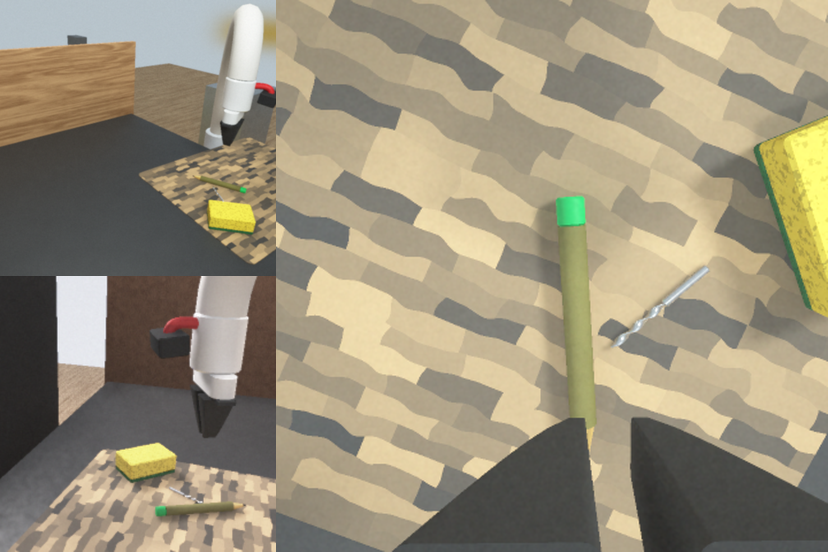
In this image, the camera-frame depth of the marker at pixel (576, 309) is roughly two hundred twenty-eight millimetres.
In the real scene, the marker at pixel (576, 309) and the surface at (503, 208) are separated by sixty-two millimetres, point to point.
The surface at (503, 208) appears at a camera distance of two hundred thirty-four millimetres.
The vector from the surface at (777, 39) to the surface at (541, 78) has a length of one hundred sixteen millimetres.
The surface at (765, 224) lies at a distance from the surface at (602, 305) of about ninety-four millimetres.
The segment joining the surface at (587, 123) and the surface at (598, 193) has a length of thirty-five millimetres.
